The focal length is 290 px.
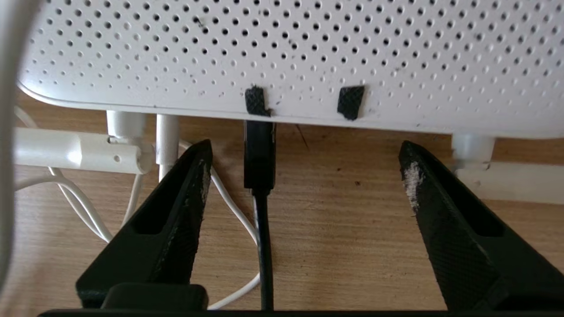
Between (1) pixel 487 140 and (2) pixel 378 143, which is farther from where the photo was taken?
(2) pixel 378 143

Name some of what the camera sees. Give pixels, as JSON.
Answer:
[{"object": "ethernet cable", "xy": [260, 154]}]

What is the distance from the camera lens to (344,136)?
13.2 centimetres

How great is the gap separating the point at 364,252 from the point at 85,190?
0.14 metres

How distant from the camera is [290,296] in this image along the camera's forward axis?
14.7cm

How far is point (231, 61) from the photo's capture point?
8.7cm

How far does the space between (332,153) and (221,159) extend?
0.171 ft

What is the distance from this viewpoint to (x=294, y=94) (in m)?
0.09

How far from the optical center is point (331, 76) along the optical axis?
0.303ft

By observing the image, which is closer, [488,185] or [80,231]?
[488,185]

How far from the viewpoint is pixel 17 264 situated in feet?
0.49

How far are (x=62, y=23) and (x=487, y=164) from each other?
0.497 feet

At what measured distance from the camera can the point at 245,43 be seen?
0.09 m

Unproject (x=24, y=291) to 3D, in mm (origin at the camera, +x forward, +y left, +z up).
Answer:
(150, 139, -69)

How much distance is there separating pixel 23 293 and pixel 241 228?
0.12 m

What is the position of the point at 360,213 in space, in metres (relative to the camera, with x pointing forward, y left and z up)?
(0.138, -0.037, -0.025)

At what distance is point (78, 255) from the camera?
0.14 m

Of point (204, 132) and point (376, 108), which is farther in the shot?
point (204, 132)
